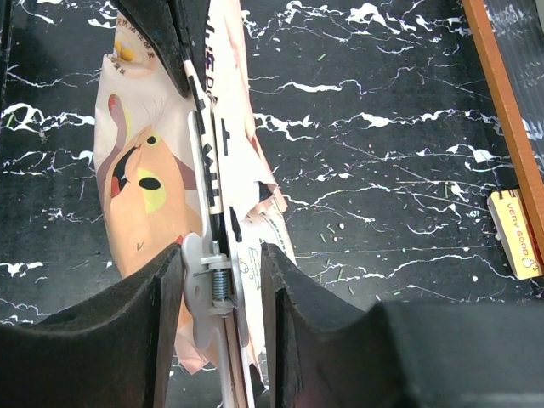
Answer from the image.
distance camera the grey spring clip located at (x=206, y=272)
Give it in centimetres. 15.0 cm
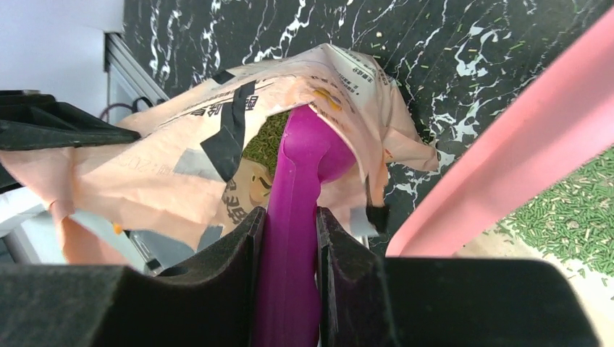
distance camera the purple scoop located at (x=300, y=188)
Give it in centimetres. 13.9 cm
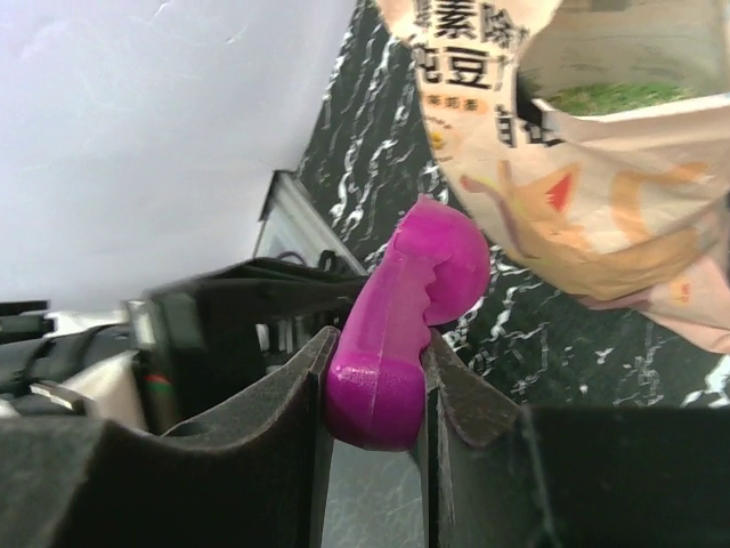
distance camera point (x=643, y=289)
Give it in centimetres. 31.0 cm
